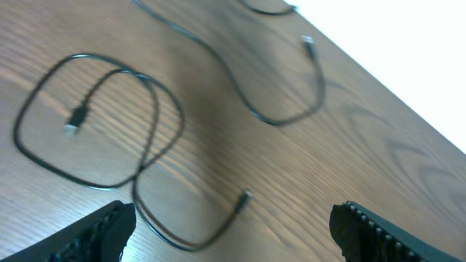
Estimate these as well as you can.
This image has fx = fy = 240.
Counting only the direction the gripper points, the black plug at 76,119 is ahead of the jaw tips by 19.0 centimeters.
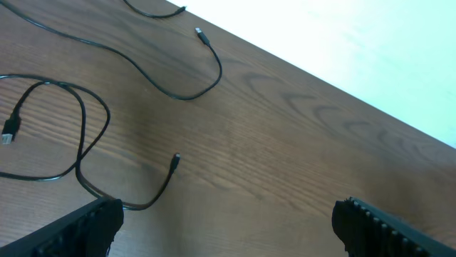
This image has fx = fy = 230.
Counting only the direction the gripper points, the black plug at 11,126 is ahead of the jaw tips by 22.3 centimeters.
